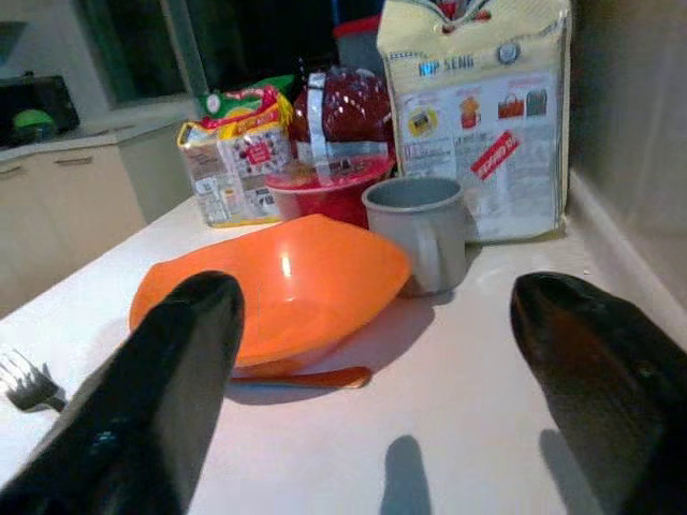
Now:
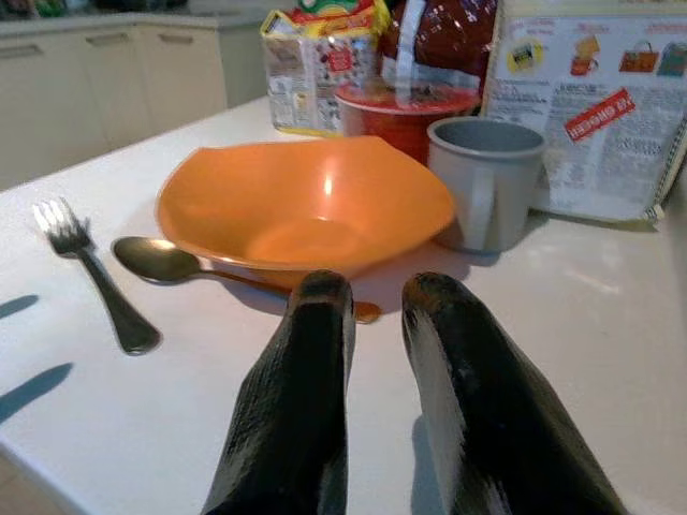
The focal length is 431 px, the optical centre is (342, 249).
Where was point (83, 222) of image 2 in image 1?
[41, 368]
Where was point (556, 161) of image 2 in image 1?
[473, 199]
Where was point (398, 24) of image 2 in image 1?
[303, 113]
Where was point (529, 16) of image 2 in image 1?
[417, 90]
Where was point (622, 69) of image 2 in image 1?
[500, 117]
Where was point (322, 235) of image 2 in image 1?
[292, 316]
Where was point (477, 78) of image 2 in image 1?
[384, 144]
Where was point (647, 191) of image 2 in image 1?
[551, 205]
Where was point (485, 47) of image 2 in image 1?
[385, 118]
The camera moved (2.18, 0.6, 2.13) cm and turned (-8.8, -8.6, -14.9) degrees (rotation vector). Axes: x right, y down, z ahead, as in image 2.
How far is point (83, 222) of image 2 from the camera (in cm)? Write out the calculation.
Match in image 1: (41, 368)
Lens distortion: small
With the camera's turn undone = (41, 368) rotated by (8.8, 8.6, 14.9) degrees = (122, 228)
Shift in x = 122 - 83 = 39 px
Pixels from centre = 122 - 342 = -220 px
Depth = (focal length * move right - pixels from centre * move ahead) / shift = (431 * 2.18 - (-220) * 2.13) / 39 = (939.58 - (-468.6)) / 39 = 1408.18 / 39 = 36.1 cm
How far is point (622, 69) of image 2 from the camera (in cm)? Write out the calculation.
Match in image 1: (500, 117)
Lens distortion: small
With the camera's turn undone = (500, 117) rotated by (8.8, 8.6, 14.9) degrees = (632, 89)
Shift in y = 89 - 69 = 20 px
Pixels from centre = 89 - 249 = -160 px
Depth = (focal length * move down - pixels from centre * move ahead) / shift = (431 * 0.6 - (-160) * 2.13) / 20 = (258.6 - (-340.8)) / 20 = 599.4 / 20 = 30.0 cm
